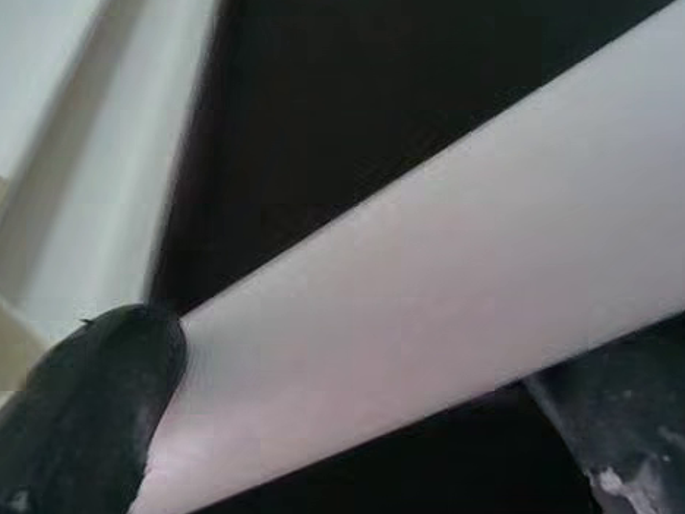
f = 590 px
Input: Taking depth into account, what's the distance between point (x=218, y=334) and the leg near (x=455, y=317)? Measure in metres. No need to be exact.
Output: Around 0.04 m
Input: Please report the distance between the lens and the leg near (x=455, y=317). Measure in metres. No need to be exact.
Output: Around 0.08 m
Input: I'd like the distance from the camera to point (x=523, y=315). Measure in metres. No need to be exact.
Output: Around 0.08 m
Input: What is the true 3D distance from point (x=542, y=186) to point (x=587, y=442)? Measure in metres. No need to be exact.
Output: Around 0.03 m
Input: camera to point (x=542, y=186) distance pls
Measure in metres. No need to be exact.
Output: Around 0.07 m
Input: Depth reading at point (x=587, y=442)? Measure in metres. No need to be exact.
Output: Around 0.07 m
